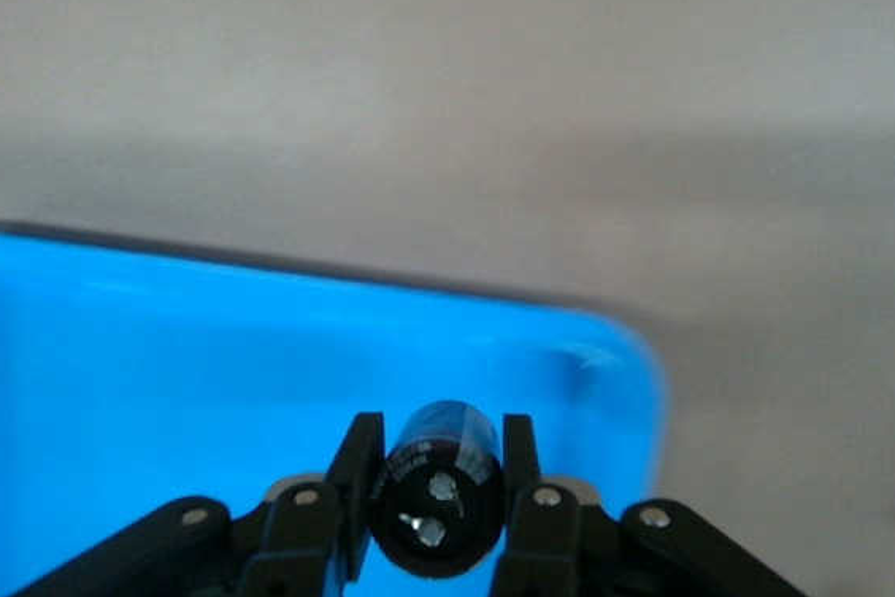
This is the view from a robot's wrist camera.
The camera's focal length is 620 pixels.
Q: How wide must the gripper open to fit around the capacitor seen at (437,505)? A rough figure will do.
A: 3cm.
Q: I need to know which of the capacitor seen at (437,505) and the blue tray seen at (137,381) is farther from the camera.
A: The blue tray.
